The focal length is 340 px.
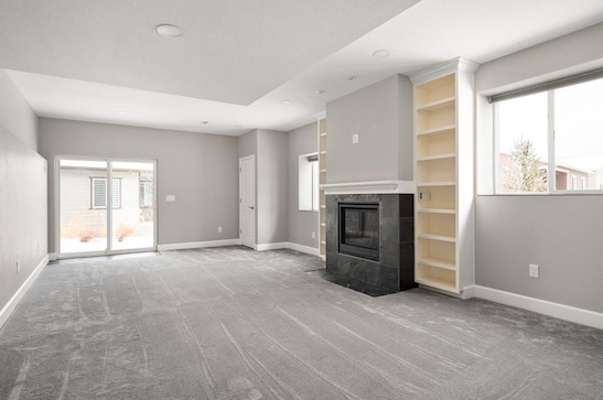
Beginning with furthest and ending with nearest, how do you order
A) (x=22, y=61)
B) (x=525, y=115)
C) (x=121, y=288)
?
(x=121, y=288)
(x=525, y=115)
(x=22, y=61)

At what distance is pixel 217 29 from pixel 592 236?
3.52 metres

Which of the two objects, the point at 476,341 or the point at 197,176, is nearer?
the point at 476,341

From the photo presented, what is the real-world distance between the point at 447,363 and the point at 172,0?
2.91m

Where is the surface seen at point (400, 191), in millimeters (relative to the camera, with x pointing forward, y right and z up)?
(4134, 1204, 108)

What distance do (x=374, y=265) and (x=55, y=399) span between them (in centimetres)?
337

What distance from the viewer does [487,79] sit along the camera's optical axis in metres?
3.76

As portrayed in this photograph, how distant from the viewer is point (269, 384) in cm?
210

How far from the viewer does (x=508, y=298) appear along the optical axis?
3.57 meters

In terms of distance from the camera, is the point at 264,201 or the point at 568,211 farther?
the point at 264,201

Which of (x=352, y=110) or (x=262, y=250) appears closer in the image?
(x=352, y=110)

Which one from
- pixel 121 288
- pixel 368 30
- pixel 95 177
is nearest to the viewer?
pixel 368 30

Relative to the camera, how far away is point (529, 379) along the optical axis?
211 cm

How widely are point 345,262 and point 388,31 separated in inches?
119

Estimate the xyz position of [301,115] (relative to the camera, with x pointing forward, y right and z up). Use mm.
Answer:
(6170, 6, 1529)

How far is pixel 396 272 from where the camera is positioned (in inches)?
162

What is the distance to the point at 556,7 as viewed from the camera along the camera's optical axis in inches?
103

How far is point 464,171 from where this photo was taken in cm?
383

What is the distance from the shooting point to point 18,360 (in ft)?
8.05

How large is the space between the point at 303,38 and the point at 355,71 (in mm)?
1651

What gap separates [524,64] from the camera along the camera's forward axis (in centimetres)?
341

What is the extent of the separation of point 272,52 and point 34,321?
3.26 metres

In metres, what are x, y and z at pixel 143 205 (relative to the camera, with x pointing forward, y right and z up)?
(7.33, -3.33, -0.11)
